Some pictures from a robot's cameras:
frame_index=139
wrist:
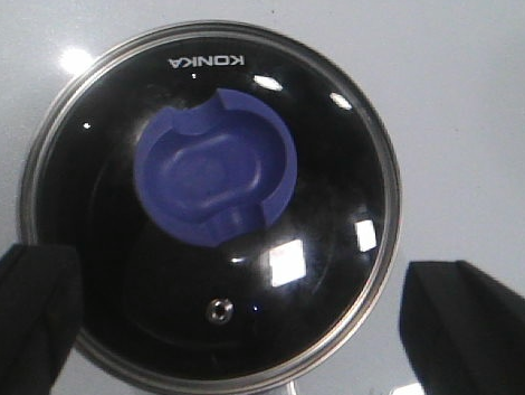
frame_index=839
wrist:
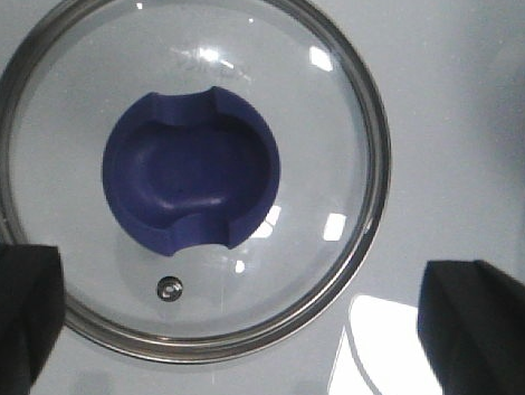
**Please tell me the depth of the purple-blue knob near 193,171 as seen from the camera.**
7.6 inches

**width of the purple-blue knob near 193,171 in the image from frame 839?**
2.3 inches

